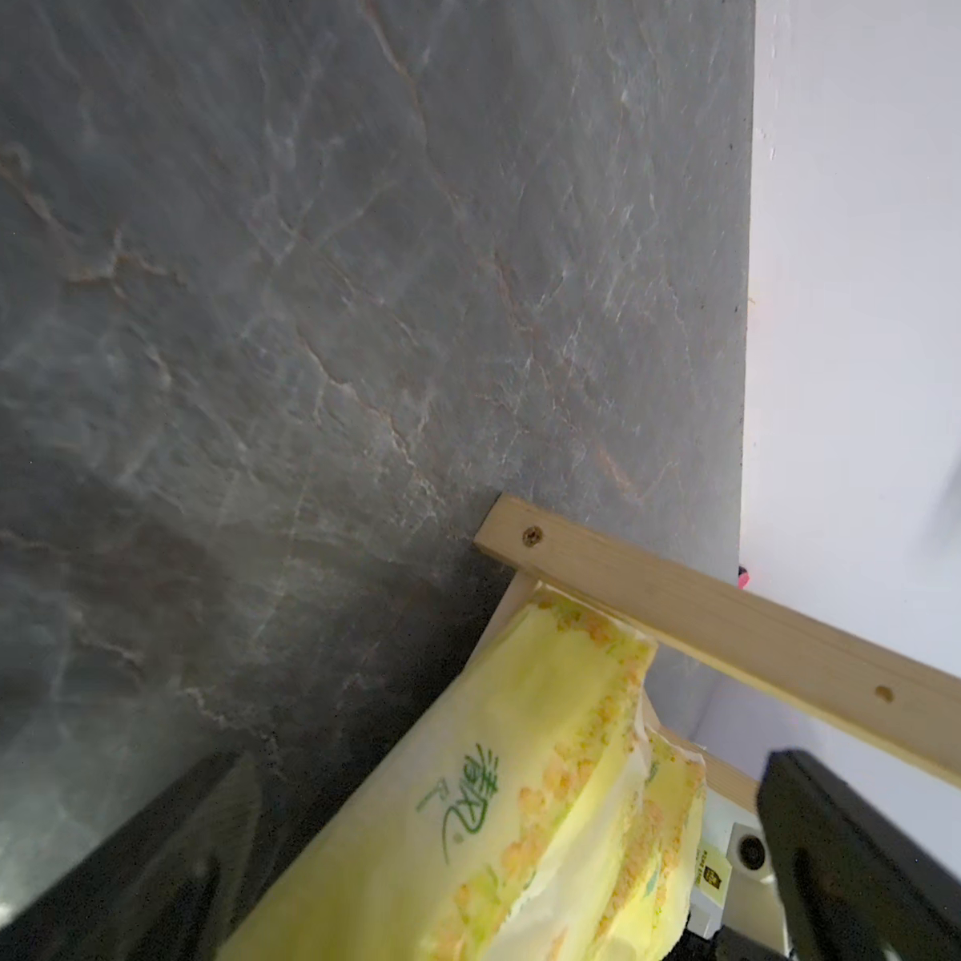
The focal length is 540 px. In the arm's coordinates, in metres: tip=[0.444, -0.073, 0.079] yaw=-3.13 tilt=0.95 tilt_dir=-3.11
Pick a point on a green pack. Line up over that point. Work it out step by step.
Green pack: at (470, 815)
Going straight down, the gripper lands at: (285, 633)
Offset right in the image ≈ 0.005 m
Offset up in the image ≈ -0.026 m
Image right, in the arm's axes = (cos(yaw), sin(yaw)) = (cos(-3.13), sin(-3.13)) = (-1.000, -0.012)
Image up, in the arm's axes = (-sin(yaw), cos(yaw)) = (0.012, -1.000)
Move = offset right · image right + offset up · image up = 0.005 · (-1.000, -0.012) + (-0.026) · (0.012, -1.000) = (-0.005, 0.026) m
Goal = tip + move = (0.444, -0.073) + (-0.005, 0.026) = (0.439, -0.047) m
Distance to move = √((-0.005)² + 0.026²) = 0.026 m
Already lined up (within 0.02 m)? 0.026 ≥ 0.02, so no
